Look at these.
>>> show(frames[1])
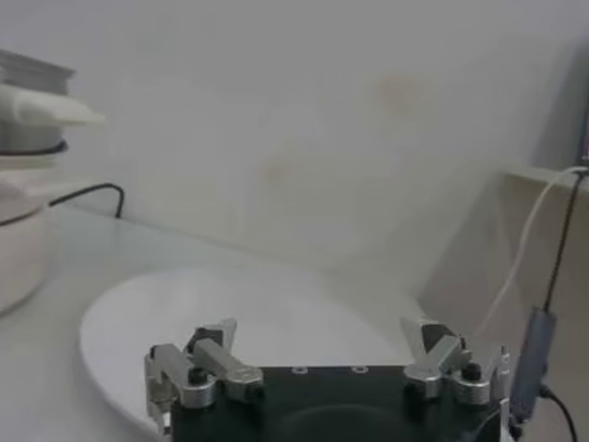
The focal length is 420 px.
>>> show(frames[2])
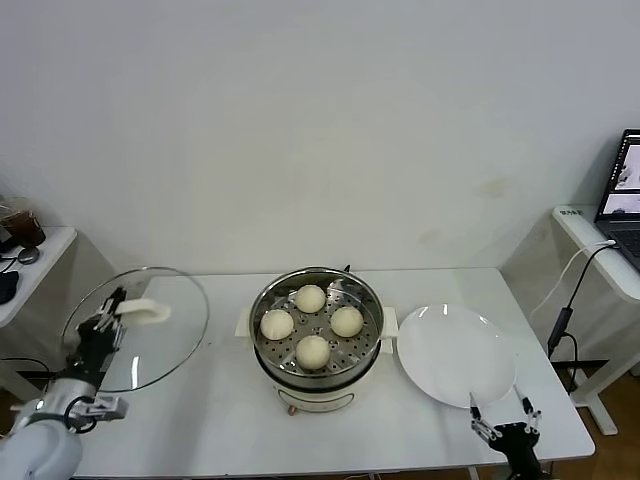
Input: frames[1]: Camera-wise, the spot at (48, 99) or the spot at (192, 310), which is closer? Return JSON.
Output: {"value": "spot at (48, 99)"}
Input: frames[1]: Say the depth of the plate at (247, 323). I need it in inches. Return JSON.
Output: {"value_in": 18}
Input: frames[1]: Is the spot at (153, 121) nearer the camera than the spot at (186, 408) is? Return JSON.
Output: {"value": false}
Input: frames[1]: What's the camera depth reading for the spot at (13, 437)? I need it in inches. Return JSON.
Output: {"value_in": 10}
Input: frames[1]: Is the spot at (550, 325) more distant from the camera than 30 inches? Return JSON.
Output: {"value": false}
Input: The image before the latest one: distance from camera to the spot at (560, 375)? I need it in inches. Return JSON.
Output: {"value_in": 30}
